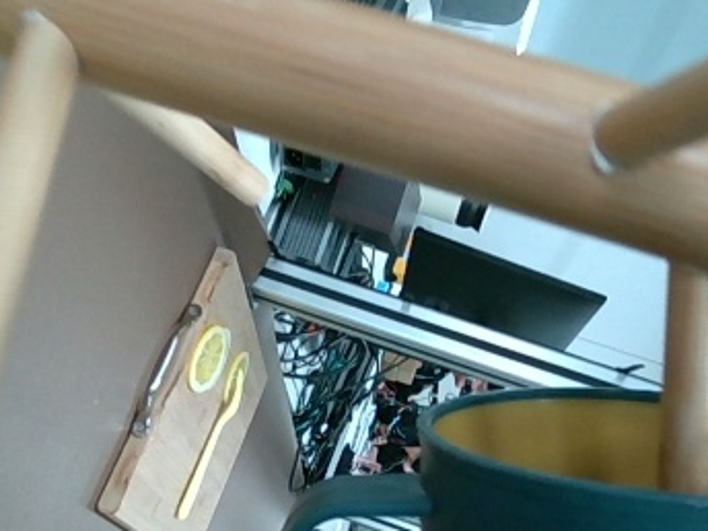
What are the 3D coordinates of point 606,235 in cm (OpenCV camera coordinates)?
(3.8, -0.4, 12.1)

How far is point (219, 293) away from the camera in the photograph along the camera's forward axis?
26.71 inches

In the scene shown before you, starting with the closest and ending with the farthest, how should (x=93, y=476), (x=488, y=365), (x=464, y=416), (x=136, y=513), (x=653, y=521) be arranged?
(x=653, y=521) < (x=464, y=416) < (x=93, y=476) < (x=136, y=513) < (x=488, y=365)

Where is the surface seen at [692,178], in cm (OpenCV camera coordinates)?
(4.7, -1.2, 11.2)

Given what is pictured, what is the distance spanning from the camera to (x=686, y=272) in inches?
4.82

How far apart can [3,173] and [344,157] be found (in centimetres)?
5.0

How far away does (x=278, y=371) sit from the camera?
3.646 ft

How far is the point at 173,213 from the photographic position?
0.568m

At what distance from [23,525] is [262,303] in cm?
41.3

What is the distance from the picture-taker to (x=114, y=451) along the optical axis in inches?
23.14

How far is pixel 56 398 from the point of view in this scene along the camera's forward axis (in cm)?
47.2

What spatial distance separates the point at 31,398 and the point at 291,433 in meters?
0.973

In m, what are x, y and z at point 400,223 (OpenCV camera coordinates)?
(0.049, -0.042, 0.846)

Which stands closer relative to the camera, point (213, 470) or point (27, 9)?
point (27, 9)

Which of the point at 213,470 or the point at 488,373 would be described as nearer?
the point at 488,373

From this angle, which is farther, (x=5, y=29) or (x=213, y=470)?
(x=213, y=470)

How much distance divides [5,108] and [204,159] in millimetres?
80

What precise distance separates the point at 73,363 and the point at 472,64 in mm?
419

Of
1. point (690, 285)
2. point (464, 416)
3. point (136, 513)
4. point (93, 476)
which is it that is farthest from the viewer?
point (136, 513)

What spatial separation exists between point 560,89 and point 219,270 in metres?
0.579

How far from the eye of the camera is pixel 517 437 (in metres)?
0.163

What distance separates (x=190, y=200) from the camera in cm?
59.3

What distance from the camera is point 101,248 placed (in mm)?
476
